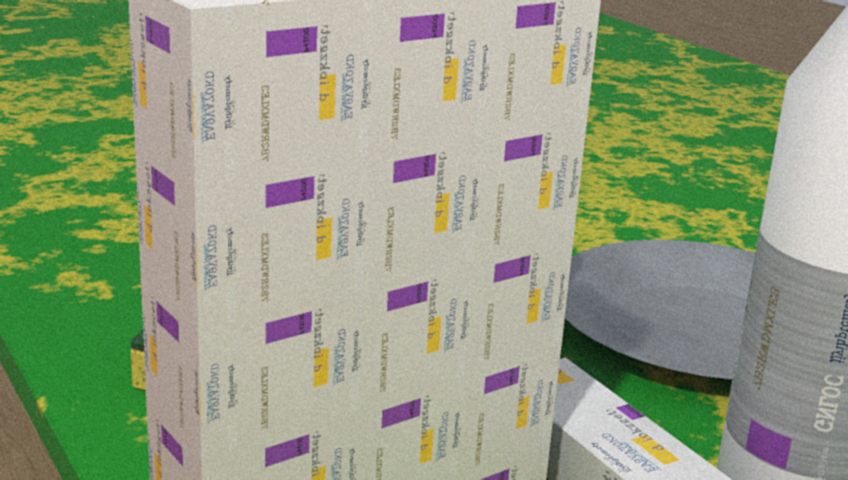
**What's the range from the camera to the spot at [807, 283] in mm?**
569

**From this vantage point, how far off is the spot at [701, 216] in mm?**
1046

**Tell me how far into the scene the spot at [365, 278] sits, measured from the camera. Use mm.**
499

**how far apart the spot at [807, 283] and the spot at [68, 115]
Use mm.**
865

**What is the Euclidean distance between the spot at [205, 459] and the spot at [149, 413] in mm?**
53

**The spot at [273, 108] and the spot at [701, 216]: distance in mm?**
677

